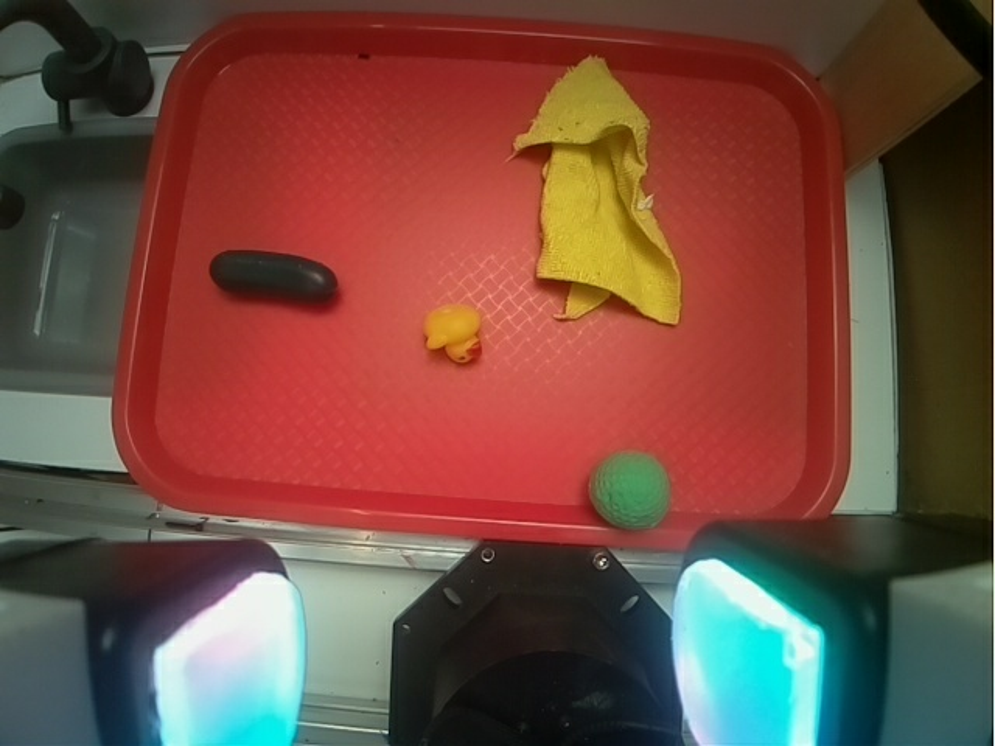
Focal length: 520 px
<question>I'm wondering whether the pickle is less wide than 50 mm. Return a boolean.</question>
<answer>True</answer>
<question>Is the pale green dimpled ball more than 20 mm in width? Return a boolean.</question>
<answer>True</answer>
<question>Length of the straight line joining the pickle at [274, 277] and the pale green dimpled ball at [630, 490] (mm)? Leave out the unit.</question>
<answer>225</answer>
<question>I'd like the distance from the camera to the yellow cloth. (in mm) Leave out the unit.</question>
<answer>303</answer>
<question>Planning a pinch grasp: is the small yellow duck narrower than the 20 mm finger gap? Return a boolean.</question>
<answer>False</answer>
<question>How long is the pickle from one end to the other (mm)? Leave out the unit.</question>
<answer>76</answer>
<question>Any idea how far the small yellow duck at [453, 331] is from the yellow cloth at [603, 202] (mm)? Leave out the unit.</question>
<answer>120</answer>
